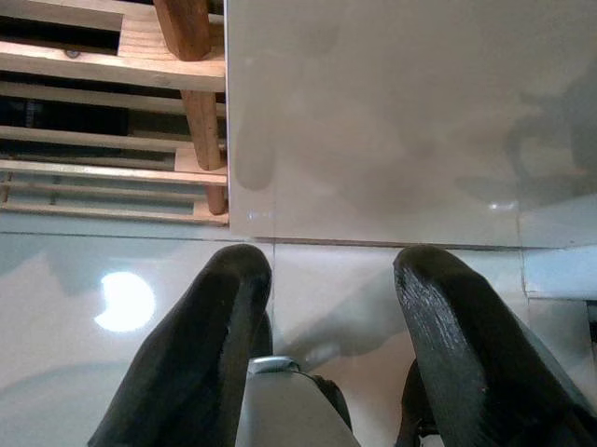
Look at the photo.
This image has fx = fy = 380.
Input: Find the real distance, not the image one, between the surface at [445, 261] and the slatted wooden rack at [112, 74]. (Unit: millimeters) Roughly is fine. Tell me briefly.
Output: About 235 mm.
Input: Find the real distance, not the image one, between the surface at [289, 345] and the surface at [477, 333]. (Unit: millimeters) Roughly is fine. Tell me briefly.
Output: About 601 mm.
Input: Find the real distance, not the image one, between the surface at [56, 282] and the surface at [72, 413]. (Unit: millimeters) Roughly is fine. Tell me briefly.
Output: About 199 mm.
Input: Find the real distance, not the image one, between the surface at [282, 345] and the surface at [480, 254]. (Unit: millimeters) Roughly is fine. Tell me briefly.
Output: About 384 mm.
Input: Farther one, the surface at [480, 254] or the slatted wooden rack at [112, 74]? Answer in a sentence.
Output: The surface at [480, 254] is further away.
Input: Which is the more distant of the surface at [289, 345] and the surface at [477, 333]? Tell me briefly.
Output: Looks like the surface at [289, 345].
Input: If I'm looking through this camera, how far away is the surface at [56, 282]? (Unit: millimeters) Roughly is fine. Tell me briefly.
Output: Roughly 593 mm.
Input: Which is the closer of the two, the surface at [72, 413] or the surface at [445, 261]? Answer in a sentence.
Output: The surface at [445, 261] is closer.
